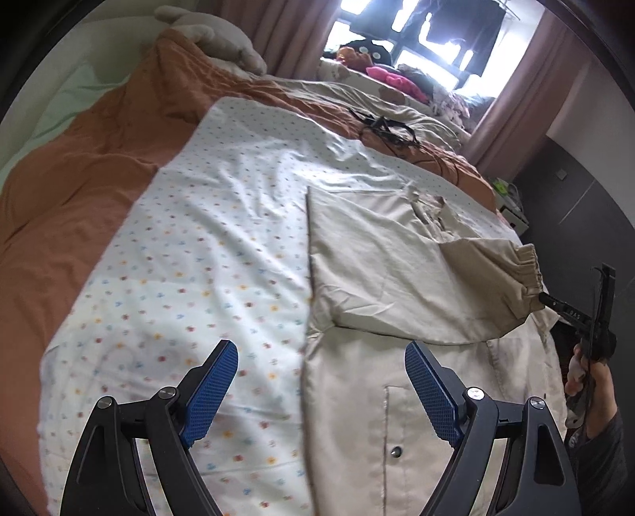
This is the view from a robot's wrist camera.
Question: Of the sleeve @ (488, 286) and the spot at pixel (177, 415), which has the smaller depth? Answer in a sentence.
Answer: Checking the sleeve @ (488, 286) against the spot at pixel (177, 415), the one with less depth is the spot at pixel (177, 415).

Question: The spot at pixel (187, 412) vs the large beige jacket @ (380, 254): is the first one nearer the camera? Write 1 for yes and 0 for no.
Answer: 1

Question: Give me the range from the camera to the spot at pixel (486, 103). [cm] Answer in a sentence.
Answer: Looking through the camera, the spot at pixel (486, 103) is about 126.8 cm away.

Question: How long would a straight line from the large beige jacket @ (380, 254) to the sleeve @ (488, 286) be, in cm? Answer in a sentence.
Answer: The distance from the large beige jacket @ (380, 254) to the sleeve @ (488, 286) is 22.2 cm.

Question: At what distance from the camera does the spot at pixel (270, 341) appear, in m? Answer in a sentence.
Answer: Seen from the camera, the spot at pixel (270, 341) lies at a depth of 0.260 m.

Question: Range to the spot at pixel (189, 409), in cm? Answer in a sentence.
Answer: The estimated depth of the spot at pixel (189, 409) from the camera is 6.8 cm.

